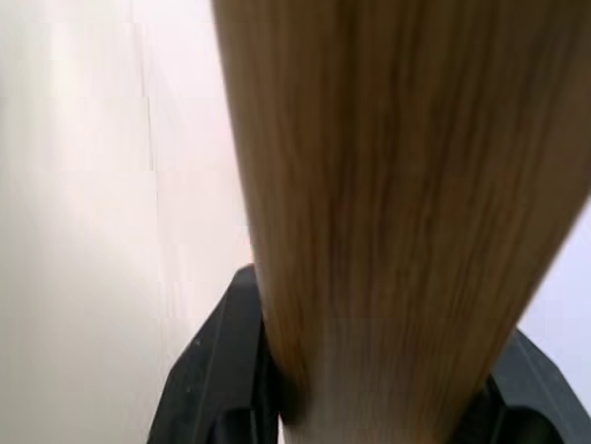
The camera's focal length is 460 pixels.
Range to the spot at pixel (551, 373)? 6.3 cm
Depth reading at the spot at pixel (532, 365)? 6.3 cm
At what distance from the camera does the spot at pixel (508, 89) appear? 4.0 cm
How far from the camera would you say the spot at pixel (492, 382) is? 5.9 cm
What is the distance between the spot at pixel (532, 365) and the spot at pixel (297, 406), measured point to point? 3.4 cm
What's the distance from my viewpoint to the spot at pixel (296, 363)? 5.9 cm
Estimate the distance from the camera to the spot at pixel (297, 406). 6.5 cm
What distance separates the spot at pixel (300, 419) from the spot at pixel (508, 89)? 5.2 cm
